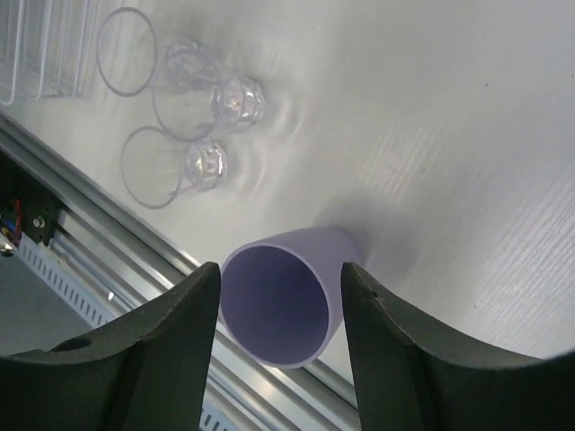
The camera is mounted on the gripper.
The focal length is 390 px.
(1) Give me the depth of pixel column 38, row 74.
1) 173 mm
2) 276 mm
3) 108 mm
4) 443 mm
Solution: 4
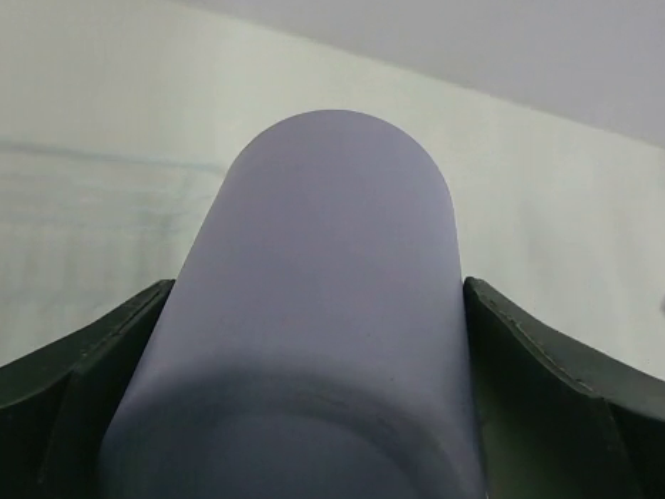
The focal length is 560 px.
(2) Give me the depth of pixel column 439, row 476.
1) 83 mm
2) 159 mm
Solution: 1
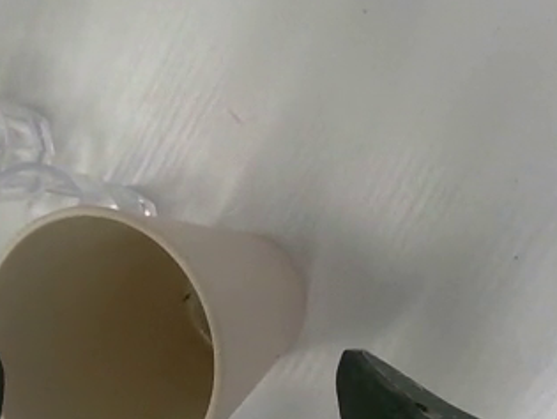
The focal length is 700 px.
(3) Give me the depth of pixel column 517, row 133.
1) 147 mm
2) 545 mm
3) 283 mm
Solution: 3
